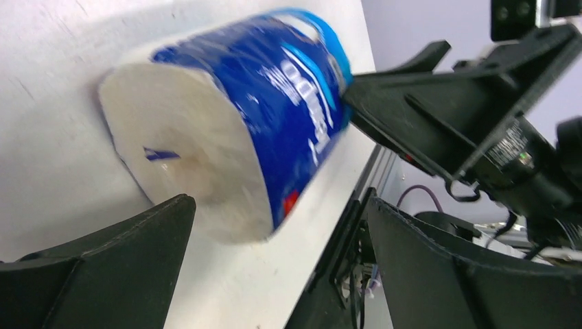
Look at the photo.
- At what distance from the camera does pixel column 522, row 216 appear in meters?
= 0.249
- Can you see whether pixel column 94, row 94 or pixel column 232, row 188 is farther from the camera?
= pixel column 94, row 94
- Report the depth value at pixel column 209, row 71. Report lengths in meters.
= 0.108
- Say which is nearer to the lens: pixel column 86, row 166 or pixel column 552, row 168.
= pixel column 86, row 166
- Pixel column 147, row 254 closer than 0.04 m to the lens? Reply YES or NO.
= NO
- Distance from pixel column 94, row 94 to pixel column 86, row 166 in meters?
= 0.039
